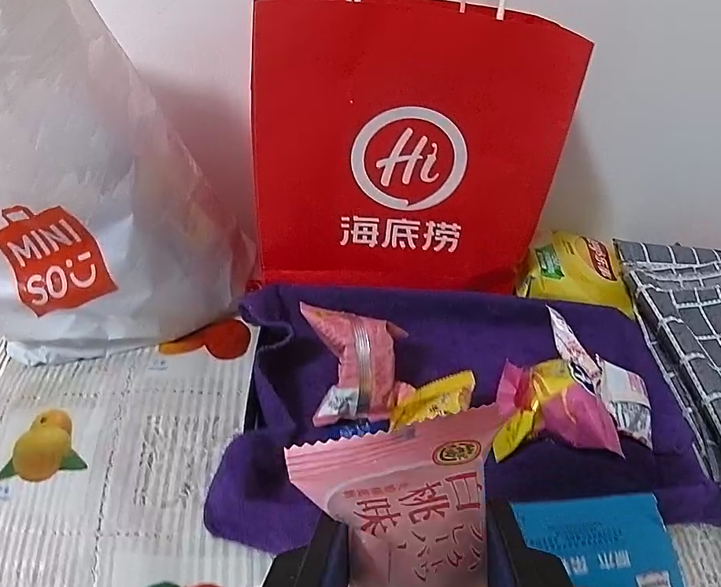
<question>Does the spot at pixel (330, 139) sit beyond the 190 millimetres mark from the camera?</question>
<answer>yes</answer>
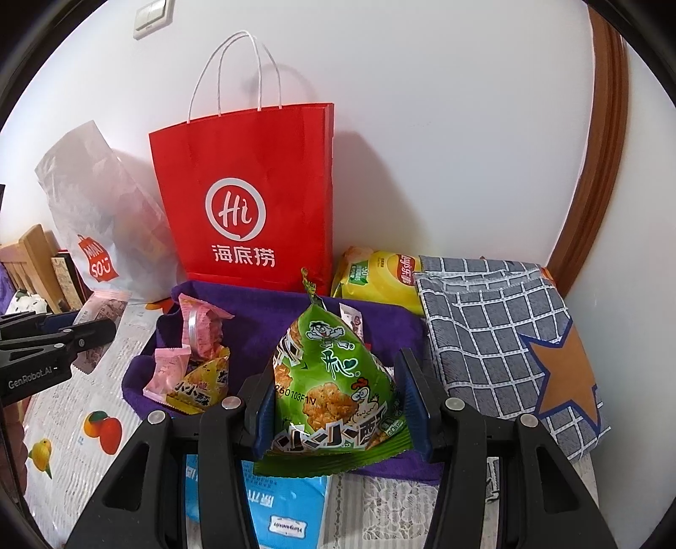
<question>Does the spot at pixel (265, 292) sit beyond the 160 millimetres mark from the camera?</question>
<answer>yes</answer>
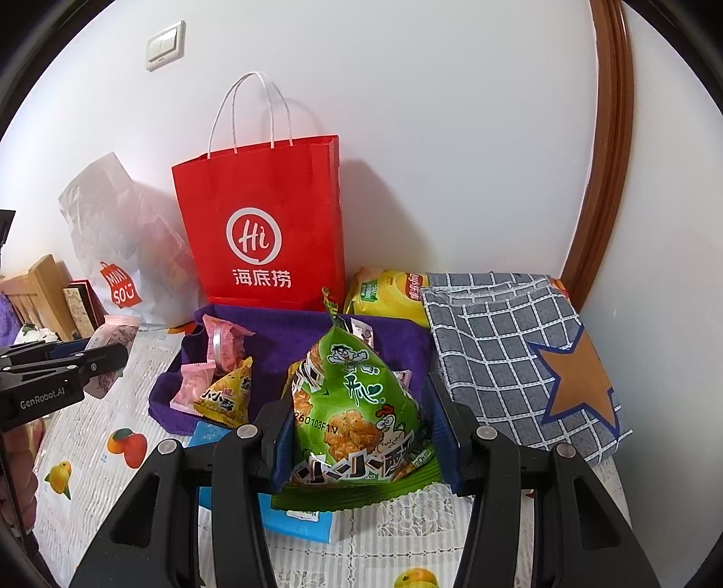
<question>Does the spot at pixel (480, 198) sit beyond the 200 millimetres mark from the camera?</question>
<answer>yes</answer>
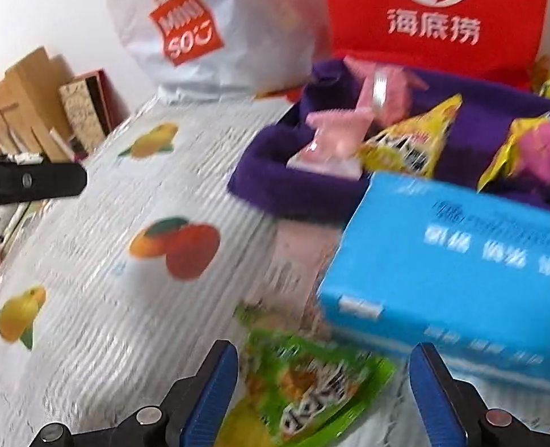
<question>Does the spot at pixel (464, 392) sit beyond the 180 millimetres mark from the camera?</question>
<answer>no</answer>
